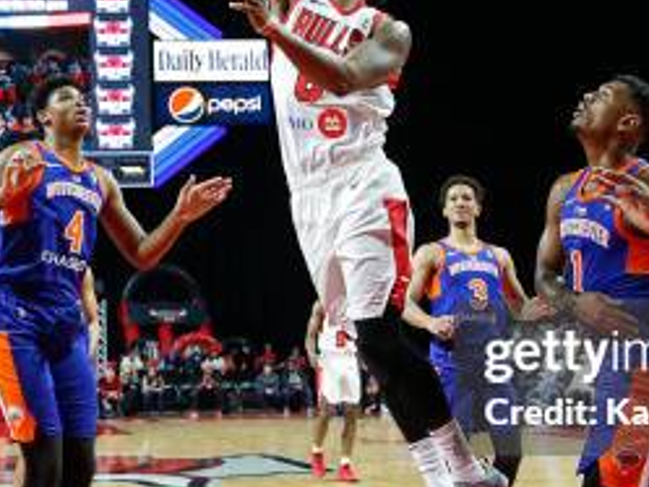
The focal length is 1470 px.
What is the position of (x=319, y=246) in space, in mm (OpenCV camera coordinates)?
(-17, 8, 4679)

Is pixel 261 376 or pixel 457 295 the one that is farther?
pixel 261 376

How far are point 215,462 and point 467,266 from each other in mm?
6266

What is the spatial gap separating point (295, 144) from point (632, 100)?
3.54 ft

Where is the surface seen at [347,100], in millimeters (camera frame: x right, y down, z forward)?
(73, -450, 4608)

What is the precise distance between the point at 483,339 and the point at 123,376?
15239mm

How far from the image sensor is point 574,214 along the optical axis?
5.13 m

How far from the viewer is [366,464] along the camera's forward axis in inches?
521

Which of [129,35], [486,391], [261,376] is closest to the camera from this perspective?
[486,391]

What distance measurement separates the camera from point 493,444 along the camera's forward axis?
14255 millimetres

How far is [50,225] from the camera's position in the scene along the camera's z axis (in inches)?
204

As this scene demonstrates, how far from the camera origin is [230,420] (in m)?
21.6

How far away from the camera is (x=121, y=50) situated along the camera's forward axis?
62.1 feet

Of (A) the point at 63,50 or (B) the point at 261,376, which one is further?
(B) the point at 261,376

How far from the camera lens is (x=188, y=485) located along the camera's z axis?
11301 mm

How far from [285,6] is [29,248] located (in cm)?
129

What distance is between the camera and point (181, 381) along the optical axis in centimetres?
2287

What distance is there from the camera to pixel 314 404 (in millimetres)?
23737

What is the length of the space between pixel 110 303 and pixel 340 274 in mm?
20259

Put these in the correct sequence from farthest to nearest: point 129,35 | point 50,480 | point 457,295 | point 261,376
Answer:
point 261,376, point 129,35, point 457,295, point 50,480

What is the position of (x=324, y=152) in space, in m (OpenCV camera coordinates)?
(0.00, -0.29, 4.66)

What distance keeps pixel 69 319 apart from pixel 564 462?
9.92 m
